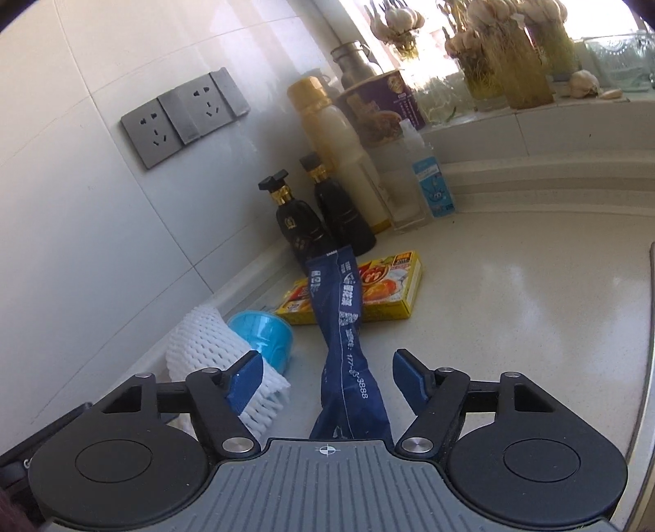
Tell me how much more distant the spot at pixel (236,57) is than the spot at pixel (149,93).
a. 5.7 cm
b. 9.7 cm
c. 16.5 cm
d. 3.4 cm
a

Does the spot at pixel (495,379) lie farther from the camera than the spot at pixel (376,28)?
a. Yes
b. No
b

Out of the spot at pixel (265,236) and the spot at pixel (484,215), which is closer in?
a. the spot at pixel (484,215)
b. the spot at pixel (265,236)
a

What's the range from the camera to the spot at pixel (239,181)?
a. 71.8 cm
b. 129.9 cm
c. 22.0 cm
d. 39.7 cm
d

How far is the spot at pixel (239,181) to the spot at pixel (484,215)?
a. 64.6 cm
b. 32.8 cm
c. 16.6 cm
b

